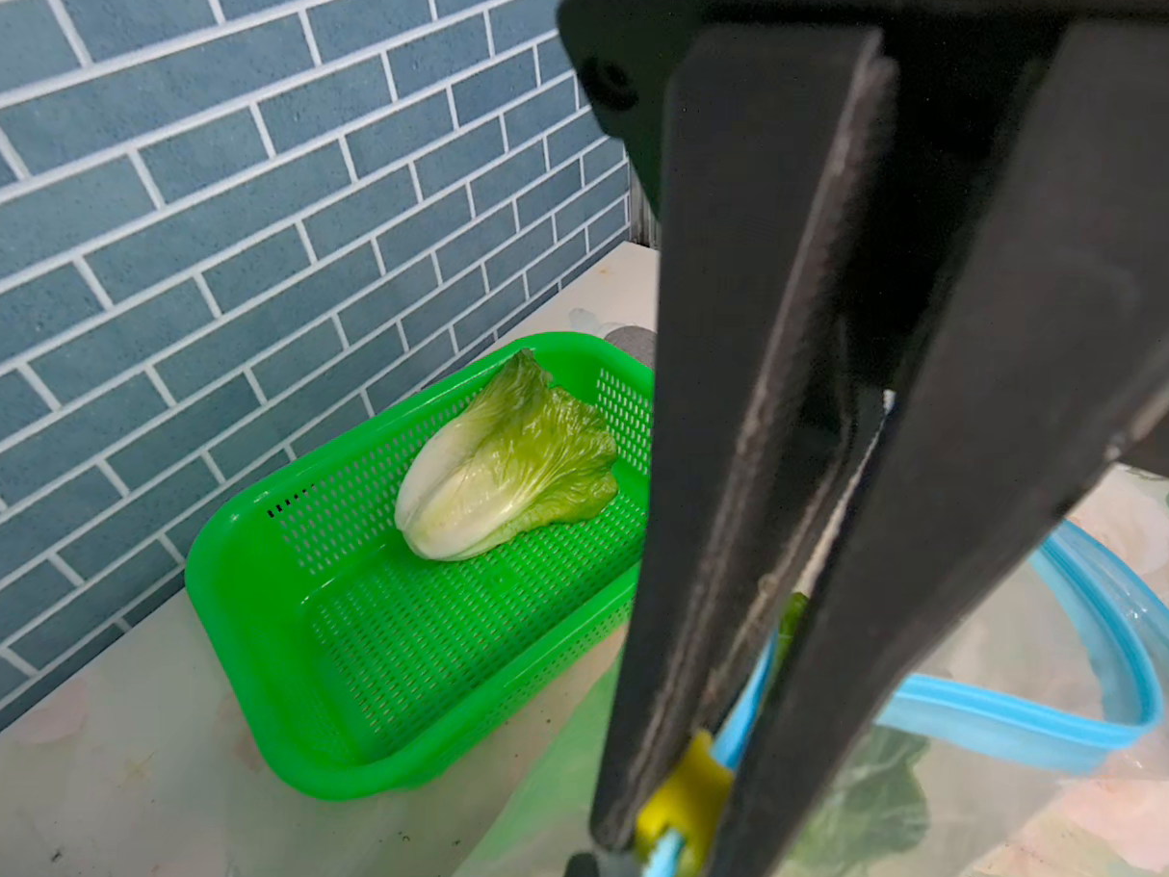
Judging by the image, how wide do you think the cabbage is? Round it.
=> 4 in
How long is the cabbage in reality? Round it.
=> 7 in
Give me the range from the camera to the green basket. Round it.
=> 20 in
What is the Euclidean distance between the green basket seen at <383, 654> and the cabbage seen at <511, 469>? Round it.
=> 6 in
